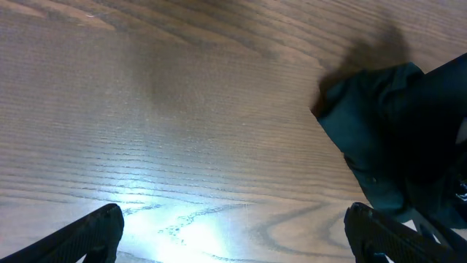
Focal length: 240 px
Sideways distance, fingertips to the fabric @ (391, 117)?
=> 188 millimetres to the right.
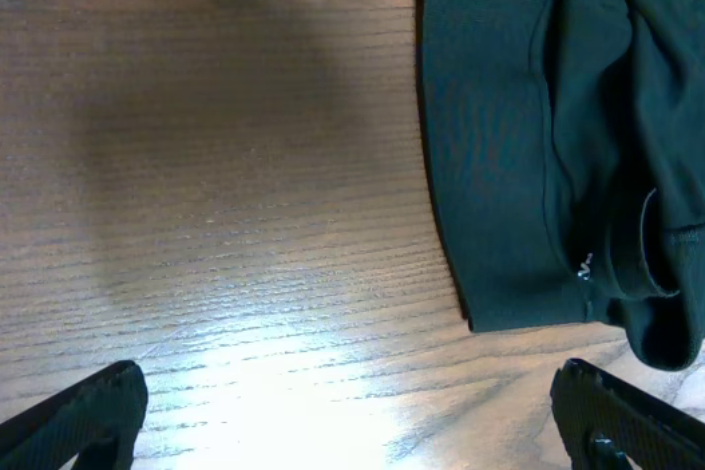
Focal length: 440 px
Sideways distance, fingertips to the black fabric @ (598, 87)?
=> 122 millimetres to the right.
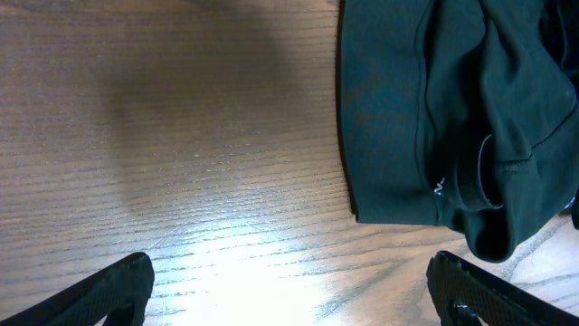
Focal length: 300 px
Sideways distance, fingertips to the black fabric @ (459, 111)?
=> 120 millimetres to the right.
